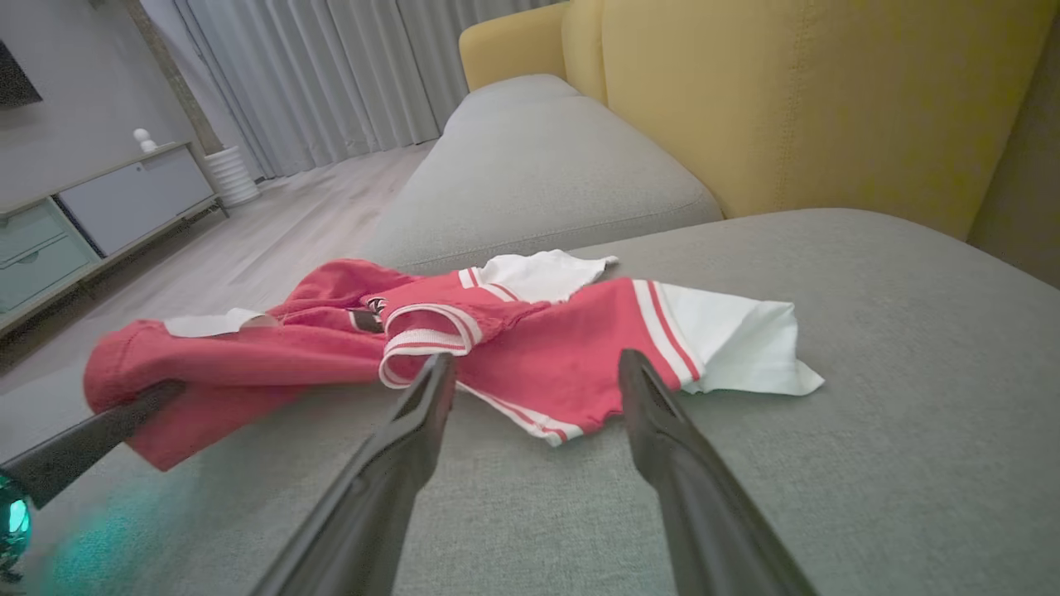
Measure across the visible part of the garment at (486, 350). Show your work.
Physical size ≈ 37.4 cm
Opposite edges: (85, 375), (796, 331)
Size in the image = √((796 - 85)² + (375 - 331)²) = 712 px
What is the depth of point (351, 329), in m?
0.291
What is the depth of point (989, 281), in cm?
26.9
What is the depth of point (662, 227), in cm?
55.3
